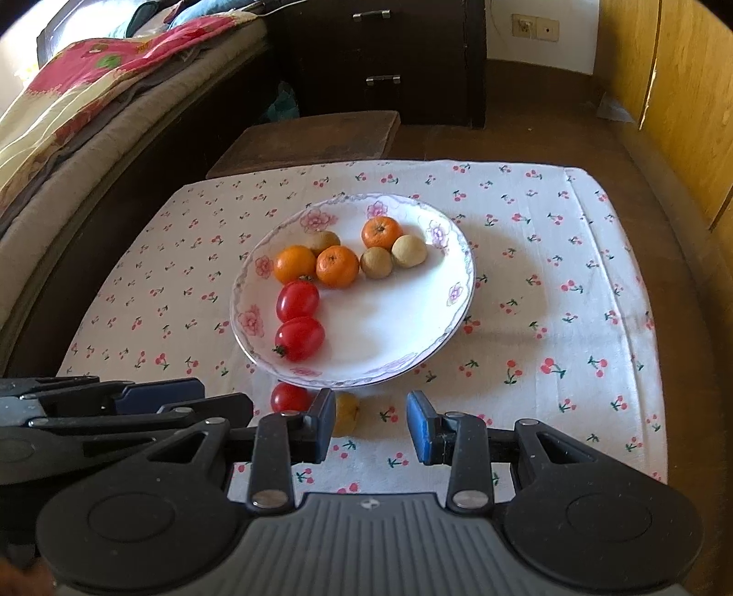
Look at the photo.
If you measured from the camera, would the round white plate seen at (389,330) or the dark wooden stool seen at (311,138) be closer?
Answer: The round white plate.
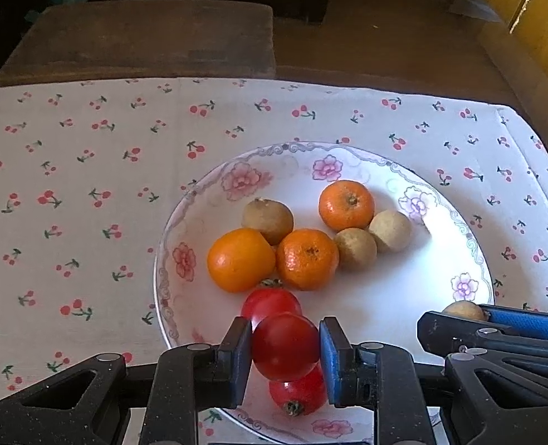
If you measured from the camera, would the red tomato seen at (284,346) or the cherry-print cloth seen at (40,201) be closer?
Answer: The red tomato.
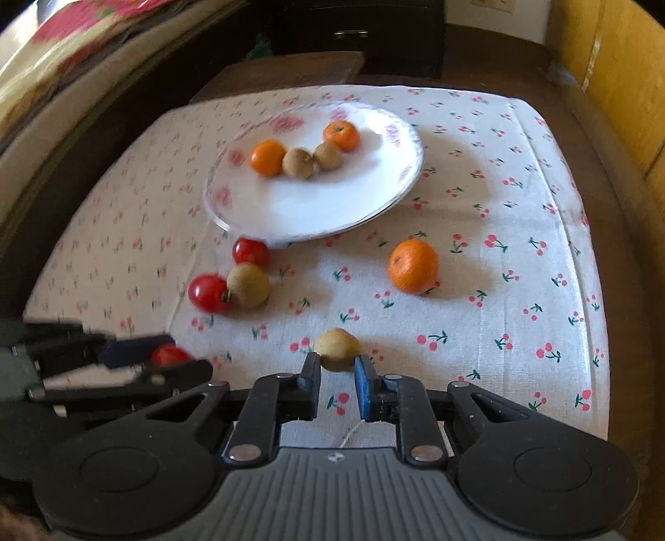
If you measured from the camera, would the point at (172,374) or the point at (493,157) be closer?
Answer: The point at (172,374).
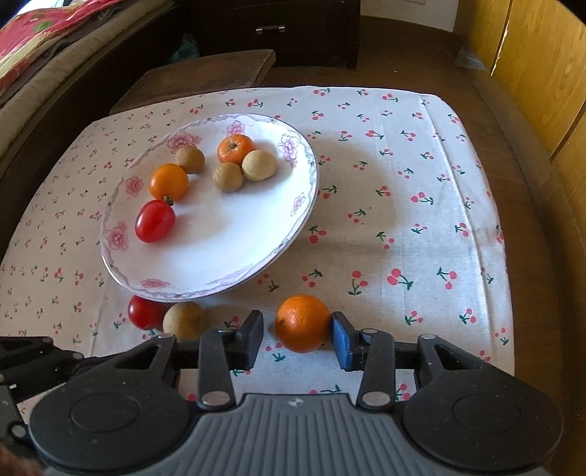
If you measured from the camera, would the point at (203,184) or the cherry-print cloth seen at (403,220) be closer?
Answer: The cherry-print cloth seen at (403,220).
